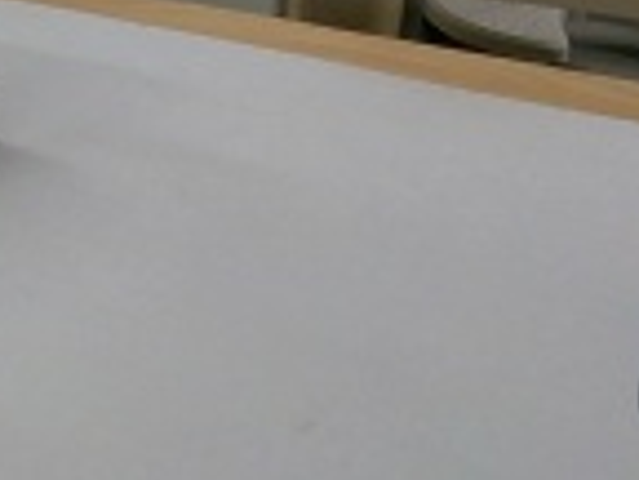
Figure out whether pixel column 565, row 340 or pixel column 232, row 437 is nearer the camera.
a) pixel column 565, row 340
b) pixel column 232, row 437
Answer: b
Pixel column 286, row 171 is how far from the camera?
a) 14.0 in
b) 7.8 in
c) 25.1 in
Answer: a
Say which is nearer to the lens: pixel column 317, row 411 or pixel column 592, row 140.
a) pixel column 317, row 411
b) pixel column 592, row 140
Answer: a
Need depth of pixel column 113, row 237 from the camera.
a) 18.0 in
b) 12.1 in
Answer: b
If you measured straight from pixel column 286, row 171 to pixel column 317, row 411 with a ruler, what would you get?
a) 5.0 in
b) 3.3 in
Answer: a
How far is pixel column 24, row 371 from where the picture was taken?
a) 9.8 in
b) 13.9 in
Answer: a
